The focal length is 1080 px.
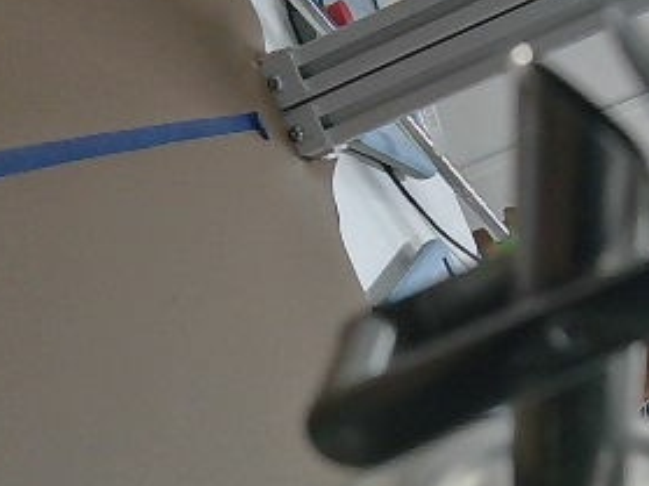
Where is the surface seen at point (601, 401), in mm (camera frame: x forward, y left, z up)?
(151, -40, -23)

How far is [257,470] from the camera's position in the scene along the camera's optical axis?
19.54 inches

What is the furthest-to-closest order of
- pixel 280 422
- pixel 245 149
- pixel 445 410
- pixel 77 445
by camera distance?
pixel 245 149 → pixel 280 422 → pixel 77 445 → pixel 445 410

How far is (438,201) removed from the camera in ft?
4.248

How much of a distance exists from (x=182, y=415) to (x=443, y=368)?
323mm

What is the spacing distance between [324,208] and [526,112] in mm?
529

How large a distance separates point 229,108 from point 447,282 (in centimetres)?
45.1

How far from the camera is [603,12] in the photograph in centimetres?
58.3

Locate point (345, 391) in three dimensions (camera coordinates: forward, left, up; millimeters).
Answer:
(158, -3, -22)

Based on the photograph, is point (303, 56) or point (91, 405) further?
point (303, 56)

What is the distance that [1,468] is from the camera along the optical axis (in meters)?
0.359

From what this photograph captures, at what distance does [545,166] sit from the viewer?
0.143 metres

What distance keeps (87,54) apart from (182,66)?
85 mm

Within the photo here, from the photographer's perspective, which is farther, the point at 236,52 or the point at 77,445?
the point at 236,52

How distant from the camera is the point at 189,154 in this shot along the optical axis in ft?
1.808

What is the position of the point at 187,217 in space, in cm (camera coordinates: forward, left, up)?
(52.5, 6.5, 1.2)

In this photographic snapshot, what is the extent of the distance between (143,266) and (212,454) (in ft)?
0.283

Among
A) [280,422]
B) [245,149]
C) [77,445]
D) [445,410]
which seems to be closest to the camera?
[445,410]

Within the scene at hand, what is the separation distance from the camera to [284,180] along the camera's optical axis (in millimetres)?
636

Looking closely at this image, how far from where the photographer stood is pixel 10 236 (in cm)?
40.7

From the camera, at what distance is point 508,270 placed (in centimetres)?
15.6
